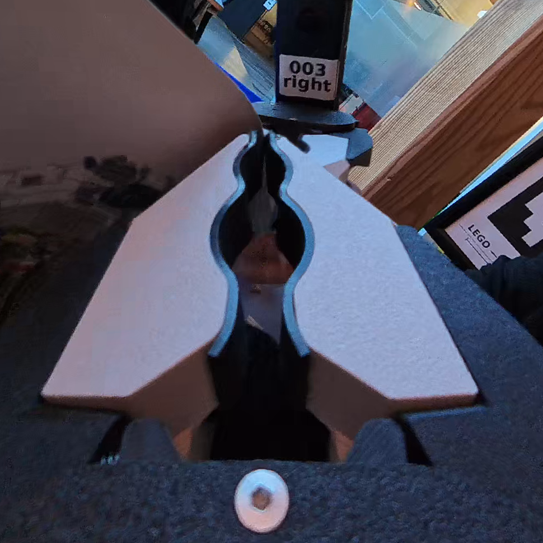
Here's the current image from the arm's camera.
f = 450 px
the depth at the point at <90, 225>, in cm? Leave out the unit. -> 14.3
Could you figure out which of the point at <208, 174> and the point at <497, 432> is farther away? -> point at <208, 174>
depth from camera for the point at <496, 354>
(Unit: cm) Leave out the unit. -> 7.4
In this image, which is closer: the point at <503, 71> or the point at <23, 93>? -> point at <23, 93>
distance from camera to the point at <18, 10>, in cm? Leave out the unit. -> 9.1
